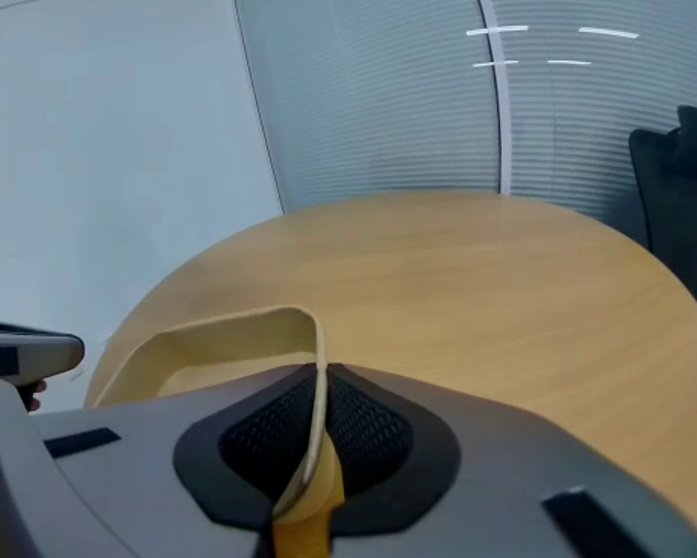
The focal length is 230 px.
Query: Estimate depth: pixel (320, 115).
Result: 30.8 in
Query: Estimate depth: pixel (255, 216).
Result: 46.3 in
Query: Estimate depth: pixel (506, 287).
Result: 10.2 in
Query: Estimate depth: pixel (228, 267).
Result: 16.2 in
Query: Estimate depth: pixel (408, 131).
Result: 26.7 in
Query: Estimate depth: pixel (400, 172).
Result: 30.6 in
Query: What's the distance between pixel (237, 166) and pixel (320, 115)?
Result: 20.7 in
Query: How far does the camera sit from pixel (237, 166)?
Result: 39.7 in
